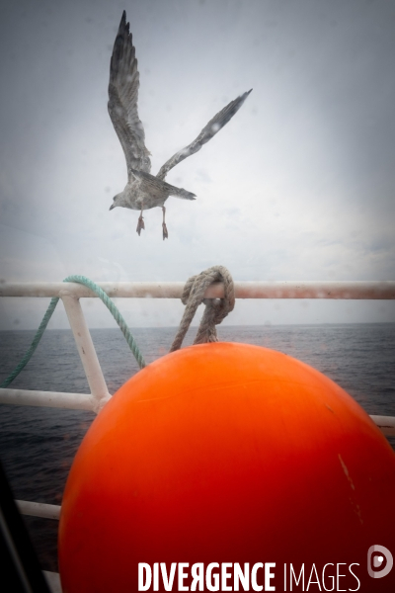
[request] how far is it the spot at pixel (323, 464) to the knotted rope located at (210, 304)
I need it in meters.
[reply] 0.447
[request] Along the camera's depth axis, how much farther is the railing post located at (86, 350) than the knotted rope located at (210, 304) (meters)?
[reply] 0.225
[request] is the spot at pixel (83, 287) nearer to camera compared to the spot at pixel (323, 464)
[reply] no
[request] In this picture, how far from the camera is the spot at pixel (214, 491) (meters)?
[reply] 0.548
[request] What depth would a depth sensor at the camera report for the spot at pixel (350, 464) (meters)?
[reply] 0.590
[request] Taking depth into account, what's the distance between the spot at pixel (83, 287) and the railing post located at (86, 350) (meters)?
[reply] 0.195
